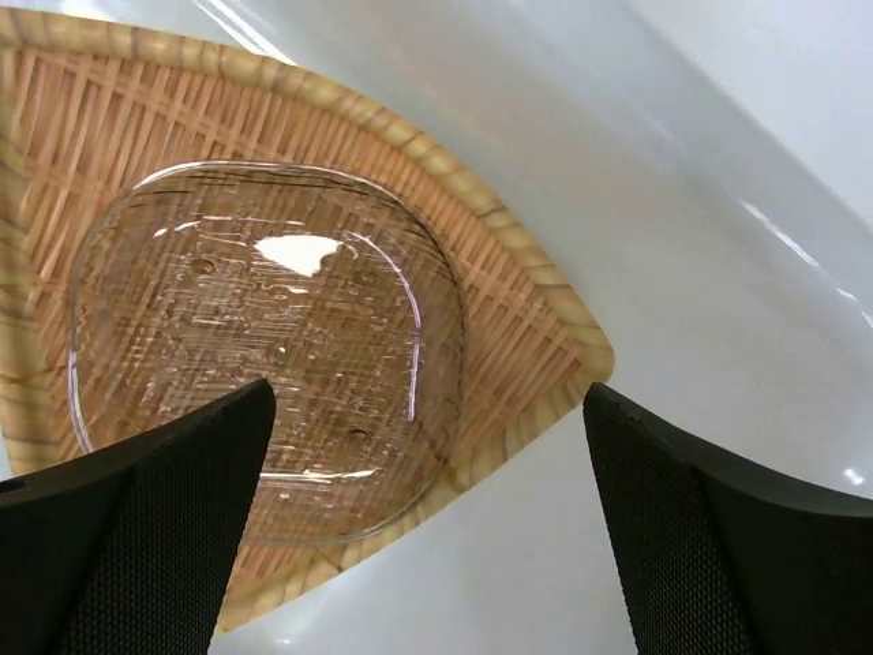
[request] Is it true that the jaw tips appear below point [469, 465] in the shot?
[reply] No.
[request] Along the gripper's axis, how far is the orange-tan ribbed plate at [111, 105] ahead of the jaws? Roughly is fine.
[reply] The forward offset of the orange-tan ribbed plate at [111, 105] from the gripper's fingertips along the gripper's pointing direction is 9 centimetres.
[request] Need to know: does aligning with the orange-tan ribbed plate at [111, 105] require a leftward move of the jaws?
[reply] yes
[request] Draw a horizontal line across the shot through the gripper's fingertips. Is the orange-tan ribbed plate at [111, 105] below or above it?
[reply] In the shot, the orange-tan ribbed plate at [111, 105] is above the gripper's fingertips.
